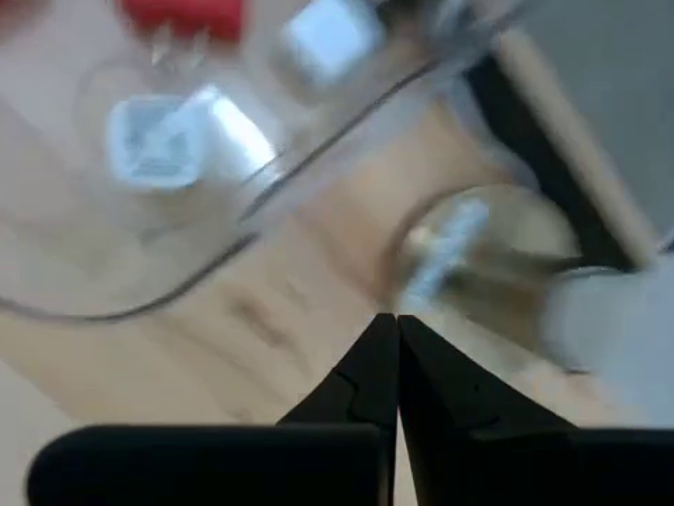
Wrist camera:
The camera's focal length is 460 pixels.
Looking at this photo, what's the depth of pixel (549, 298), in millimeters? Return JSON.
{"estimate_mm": 160}

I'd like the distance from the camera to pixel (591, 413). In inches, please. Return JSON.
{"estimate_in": 10}

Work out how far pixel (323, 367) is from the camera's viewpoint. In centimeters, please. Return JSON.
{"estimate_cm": 21}

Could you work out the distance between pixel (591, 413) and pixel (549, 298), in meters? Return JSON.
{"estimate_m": 0.13}

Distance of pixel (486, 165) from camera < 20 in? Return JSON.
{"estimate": true}

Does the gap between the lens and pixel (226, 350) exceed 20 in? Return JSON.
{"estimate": false}

